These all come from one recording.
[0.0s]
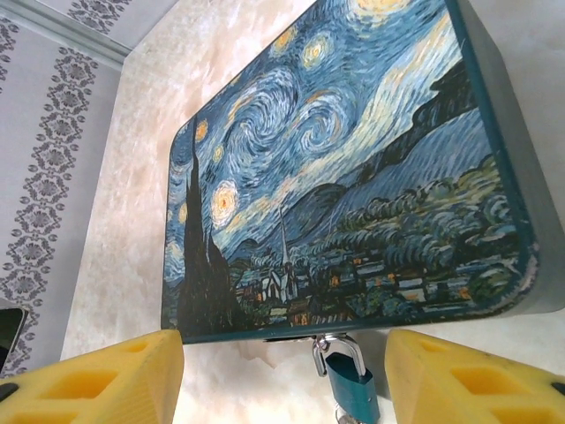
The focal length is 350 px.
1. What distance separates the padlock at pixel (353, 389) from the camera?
approx. 15.0 centimeters
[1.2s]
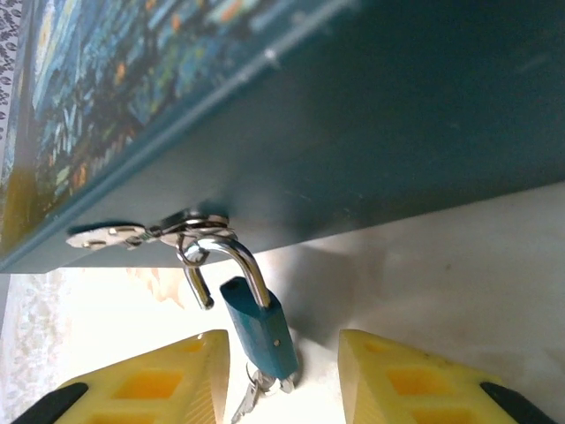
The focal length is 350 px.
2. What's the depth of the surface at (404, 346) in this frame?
approx. 7.8 centimeters
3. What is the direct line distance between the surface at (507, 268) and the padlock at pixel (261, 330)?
approx. 6.2 centimeters
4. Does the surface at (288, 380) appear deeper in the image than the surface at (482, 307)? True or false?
true
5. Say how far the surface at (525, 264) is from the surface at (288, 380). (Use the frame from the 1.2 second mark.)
approx. 7.7 centimeters
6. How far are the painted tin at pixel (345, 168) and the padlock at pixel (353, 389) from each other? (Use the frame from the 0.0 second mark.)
approx. 9.9 centimeters
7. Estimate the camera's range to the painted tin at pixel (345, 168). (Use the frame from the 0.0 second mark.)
approx. 11.2 centimeters
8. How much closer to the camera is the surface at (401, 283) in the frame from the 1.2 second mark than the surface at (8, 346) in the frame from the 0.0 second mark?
7.7 centimeters
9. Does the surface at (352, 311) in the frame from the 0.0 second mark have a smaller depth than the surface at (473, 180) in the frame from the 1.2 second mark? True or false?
false
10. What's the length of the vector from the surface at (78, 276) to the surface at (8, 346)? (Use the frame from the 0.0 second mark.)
approx. 50.9 centimeters
